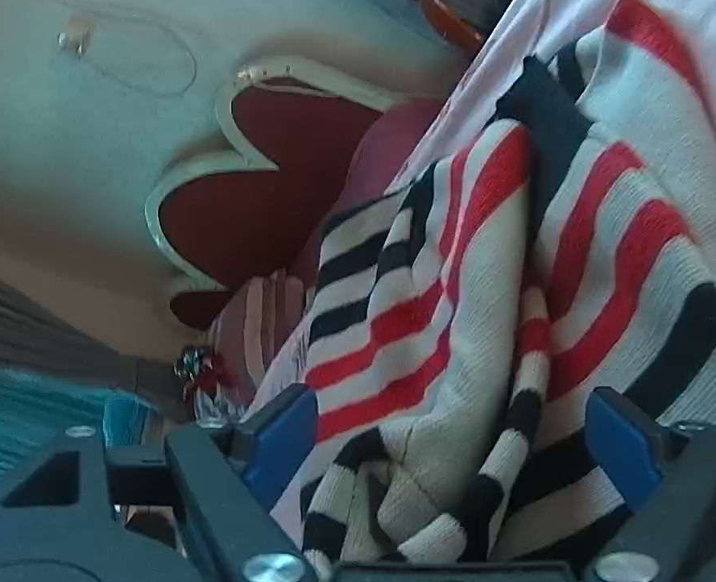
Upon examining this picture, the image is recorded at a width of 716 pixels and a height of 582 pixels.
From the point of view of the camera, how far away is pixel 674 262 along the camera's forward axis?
0.168 meters

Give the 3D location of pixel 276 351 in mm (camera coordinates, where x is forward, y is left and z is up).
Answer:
(1972, 271, -200)

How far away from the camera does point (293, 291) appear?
2084mm

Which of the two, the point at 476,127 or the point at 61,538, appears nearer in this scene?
the point at 61,538

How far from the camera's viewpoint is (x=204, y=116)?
192.7 cm

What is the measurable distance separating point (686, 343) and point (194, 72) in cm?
189.7

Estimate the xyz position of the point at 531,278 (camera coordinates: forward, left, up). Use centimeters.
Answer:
(25.3, -7.5, 0.5)

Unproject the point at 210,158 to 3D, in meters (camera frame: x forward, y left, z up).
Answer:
(2.002, 0.518, 0.447)

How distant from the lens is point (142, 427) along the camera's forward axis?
8.112 feet

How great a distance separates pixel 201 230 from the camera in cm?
225.5

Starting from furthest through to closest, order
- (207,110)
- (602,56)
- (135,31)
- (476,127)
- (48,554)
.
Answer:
(207,110), (135,31), (476,127), (602,56), (48,554)

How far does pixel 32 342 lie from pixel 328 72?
1717mm

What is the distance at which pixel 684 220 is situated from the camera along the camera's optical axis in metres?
0.177

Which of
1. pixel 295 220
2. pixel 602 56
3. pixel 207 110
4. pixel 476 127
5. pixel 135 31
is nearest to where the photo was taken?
pixel 602 56

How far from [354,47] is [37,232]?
1.698 metres

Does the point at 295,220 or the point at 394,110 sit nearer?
the point at 394,110

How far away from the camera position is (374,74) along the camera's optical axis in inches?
69.44

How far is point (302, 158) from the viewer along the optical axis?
196.1 centimetres

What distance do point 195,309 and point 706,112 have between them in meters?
2.580

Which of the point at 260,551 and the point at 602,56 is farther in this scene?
the point at 602,56

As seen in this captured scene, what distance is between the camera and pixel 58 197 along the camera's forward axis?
89.52 inches

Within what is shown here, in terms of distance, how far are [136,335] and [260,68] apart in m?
1.463

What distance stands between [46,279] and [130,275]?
455 mm
